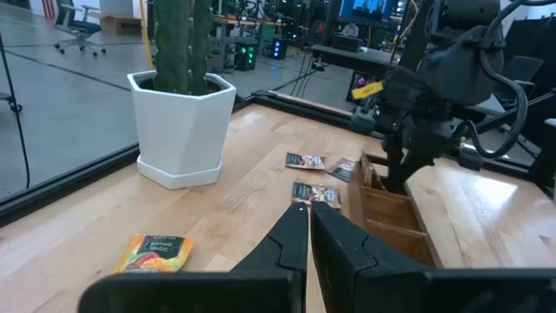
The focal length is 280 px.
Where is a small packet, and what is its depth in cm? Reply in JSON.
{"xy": [157, 253], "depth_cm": 28.4}
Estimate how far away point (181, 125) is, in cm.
34.7
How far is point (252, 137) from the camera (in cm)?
59.8
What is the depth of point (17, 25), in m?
3.856
